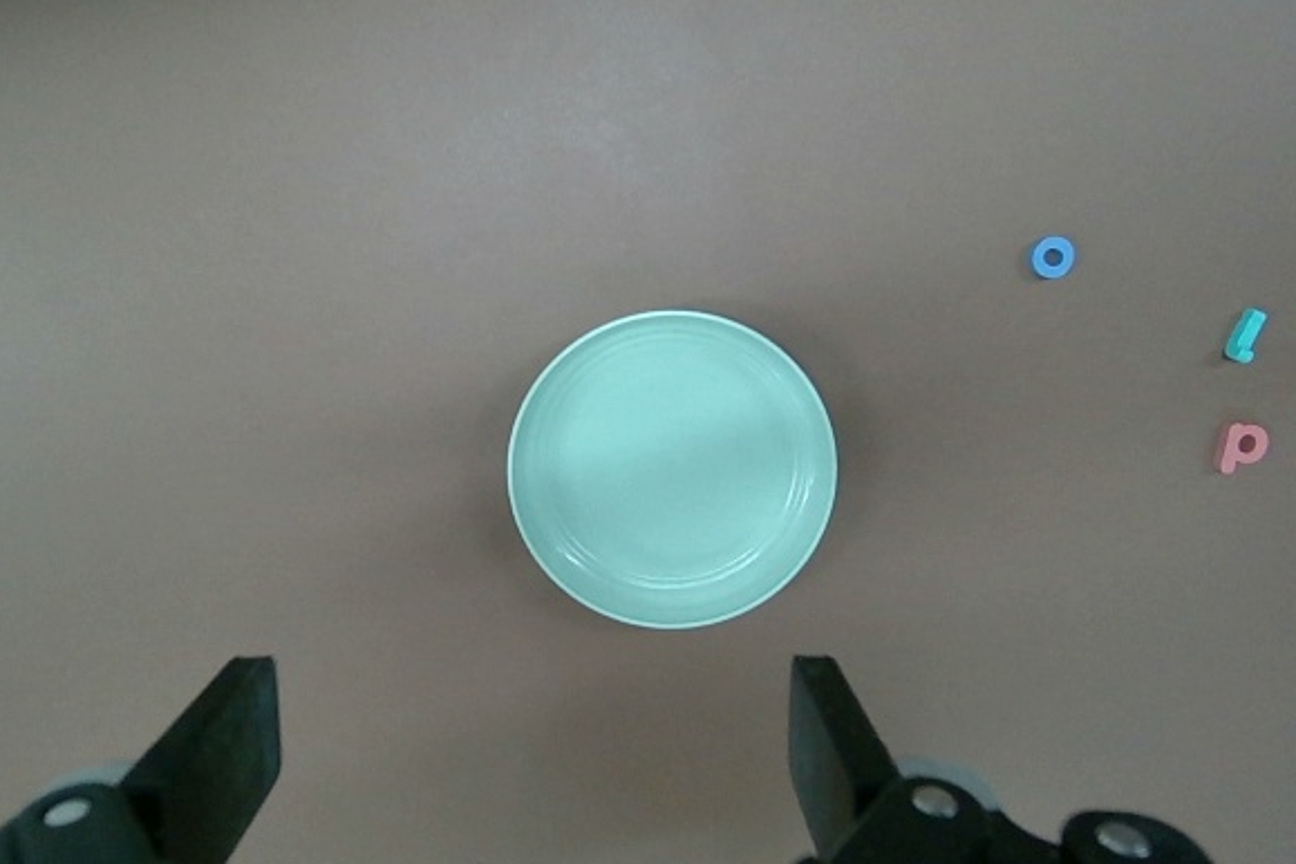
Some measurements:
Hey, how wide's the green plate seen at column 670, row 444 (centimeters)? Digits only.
19.7

